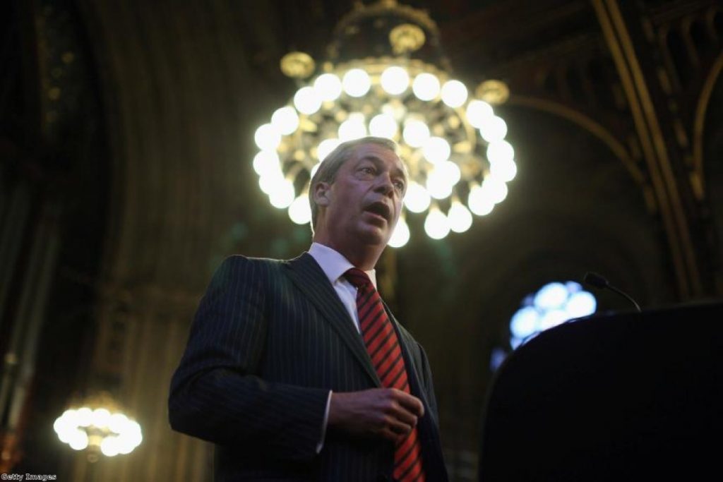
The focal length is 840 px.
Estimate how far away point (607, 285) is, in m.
1.935
